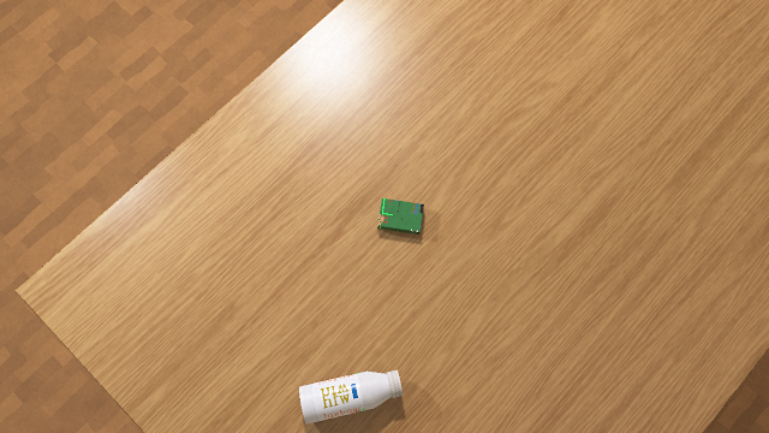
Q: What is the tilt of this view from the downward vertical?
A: around 14 deg
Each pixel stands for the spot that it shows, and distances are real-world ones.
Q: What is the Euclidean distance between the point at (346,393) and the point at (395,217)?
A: around 0.222 meters
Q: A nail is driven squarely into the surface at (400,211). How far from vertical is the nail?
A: around 0 deg
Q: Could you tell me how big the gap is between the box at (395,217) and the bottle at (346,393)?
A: around 0.170 meters
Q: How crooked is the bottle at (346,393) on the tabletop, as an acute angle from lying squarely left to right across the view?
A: around 13 deg
